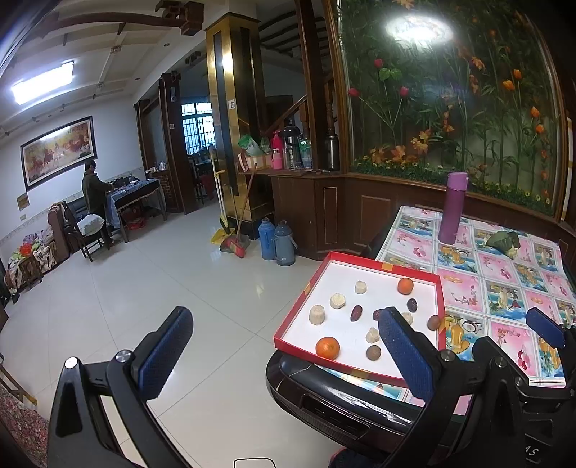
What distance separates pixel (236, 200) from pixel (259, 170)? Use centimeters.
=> Somewhere around 48.6 centimeters.
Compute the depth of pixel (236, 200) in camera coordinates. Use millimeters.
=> Roughly 2271 millimeters from the viewpoint.
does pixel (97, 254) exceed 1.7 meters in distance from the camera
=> Yes
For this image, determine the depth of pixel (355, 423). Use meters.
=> 0.208 meters or so.
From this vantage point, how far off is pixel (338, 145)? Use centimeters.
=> Pixel (338, 145) sits about 158.3 centimeters away.
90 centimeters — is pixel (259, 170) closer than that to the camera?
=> No
